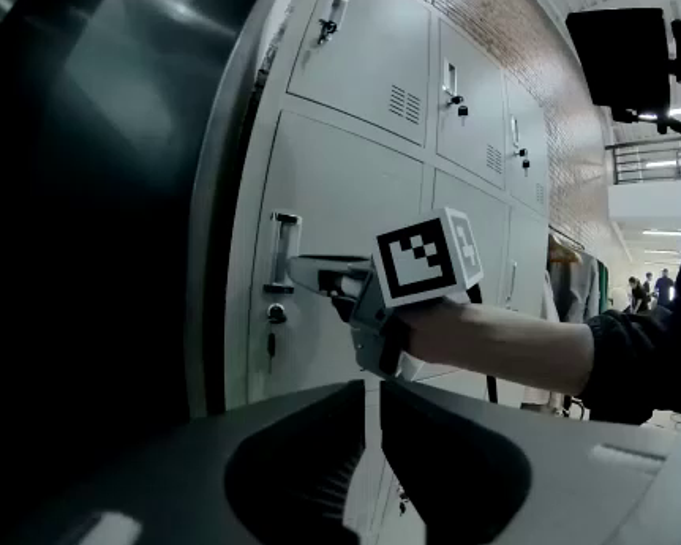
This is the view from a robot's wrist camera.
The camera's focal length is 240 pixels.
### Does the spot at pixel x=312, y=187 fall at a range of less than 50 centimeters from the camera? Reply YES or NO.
YES

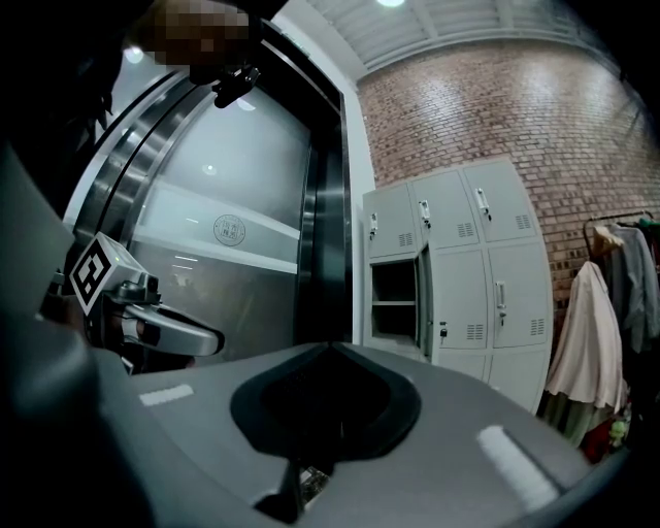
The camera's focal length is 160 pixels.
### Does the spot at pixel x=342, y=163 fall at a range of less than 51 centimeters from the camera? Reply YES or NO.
NO

